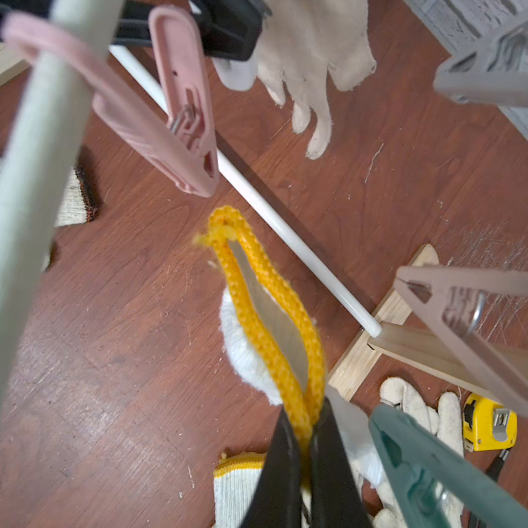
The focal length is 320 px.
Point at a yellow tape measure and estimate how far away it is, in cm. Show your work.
Position in the image: (488, 422)
Opposite edges: (462, 422), (517, 422)
Span in the image = 517 - 462 = 55 px
Real span ~ 5.9 cm
Depth = focal length * real span / span in the image = 320 * 5.9 / 55 = 34.3 cm
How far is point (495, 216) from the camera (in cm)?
41.6
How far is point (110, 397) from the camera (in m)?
0.29
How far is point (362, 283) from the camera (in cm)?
35.8
